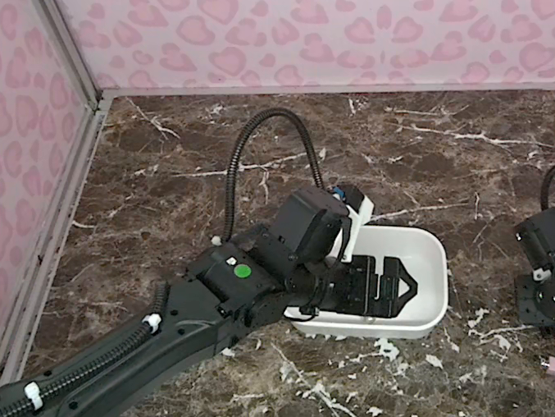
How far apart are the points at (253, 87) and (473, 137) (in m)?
0.46
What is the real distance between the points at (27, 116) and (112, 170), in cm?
16.9
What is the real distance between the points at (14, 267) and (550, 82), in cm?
105.7
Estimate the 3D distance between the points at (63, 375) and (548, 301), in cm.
55.5
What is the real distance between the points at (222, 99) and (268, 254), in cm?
69.2
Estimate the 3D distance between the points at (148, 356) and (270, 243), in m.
0.16
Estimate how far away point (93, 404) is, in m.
0.45
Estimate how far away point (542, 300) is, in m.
0.79
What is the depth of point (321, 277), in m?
0.65
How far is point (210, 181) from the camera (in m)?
1.11
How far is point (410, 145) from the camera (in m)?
1.15
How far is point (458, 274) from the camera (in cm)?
98.1
